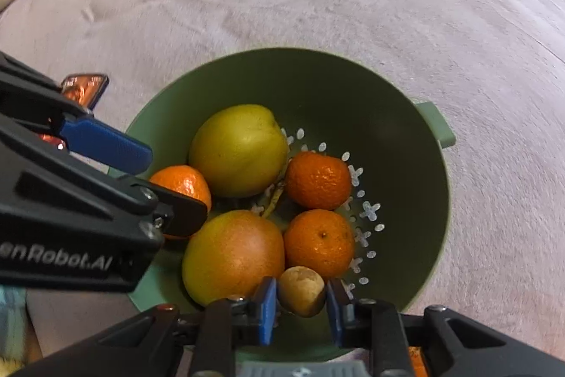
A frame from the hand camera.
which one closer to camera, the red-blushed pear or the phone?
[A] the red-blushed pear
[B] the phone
A
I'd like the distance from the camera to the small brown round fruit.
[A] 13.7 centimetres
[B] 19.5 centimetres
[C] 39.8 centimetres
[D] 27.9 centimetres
A
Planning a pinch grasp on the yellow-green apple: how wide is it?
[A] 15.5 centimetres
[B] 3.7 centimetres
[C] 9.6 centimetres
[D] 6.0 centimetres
D
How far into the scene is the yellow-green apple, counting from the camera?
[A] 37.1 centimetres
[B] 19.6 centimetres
B
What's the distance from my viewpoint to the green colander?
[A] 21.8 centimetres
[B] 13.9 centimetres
A
